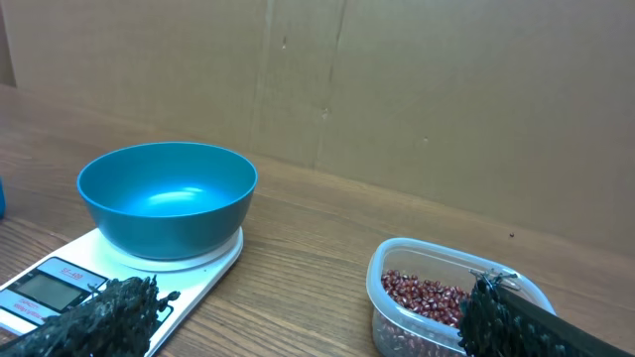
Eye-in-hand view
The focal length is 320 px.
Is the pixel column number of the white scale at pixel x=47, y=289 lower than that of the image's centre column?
yes
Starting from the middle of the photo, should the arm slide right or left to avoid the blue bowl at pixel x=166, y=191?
right
